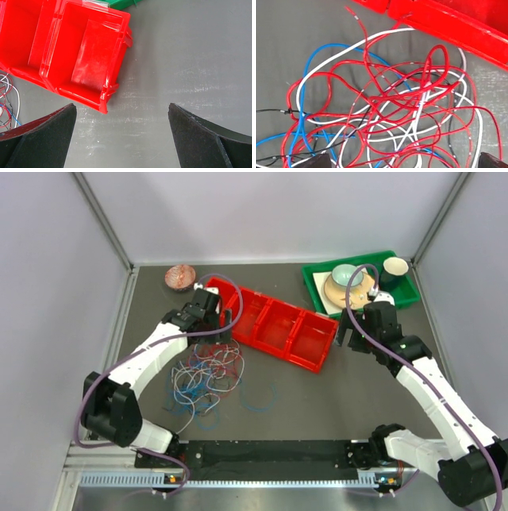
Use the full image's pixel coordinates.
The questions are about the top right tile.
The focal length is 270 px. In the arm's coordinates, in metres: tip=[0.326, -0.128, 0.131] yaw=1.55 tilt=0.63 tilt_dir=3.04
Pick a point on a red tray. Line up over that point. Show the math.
Red tray: pixel (487, 0)
Where the gripper would land: (396, 118)
Error right in the image ≈ 0.079 m
Error up in the image ≈ 0.103 m
Image right, in the arm's axes = (cos(yaw), sin(yaw)) = (cos(1.55), sin(1.55)) = (0.021, 1.000)
Image up, in the arm's axes = (-sin(yaw), cos(yaw)) = (-1.000, 0.021)
Move = error right * image right + error up * image up = 0.079 * (0.021, 1.000) + 0.103 * (-1.000, 0.021) = (-0.101, 0.081) m
Goal = tip + move = (0.326, -0.128) + (-0.101, 0.081) = (0.225, -0.047) m
Distance to move = sqrt((-0.101)^2 + 0.081^2) = 0.129 m
Already lined up (within 0.02 m)? 0.129 >= 0.02, so no
